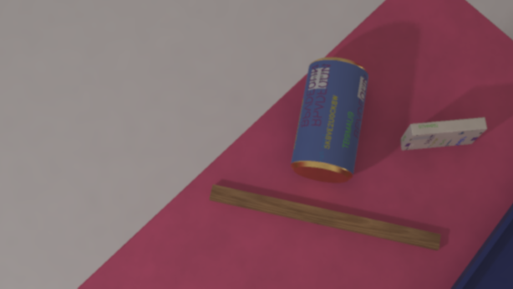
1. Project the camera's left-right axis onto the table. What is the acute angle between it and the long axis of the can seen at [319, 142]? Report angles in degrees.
79
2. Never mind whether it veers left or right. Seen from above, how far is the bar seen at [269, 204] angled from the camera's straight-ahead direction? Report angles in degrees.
78
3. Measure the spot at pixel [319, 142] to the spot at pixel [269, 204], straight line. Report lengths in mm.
92
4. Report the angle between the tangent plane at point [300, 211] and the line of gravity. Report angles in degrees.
90
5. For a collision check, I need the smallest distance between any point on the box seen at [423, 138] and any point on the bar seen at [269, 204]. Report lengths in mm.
83
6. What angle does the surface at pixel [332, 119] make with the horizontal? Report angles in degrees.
2
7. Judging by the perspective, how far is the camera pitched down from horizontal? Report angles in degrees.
75
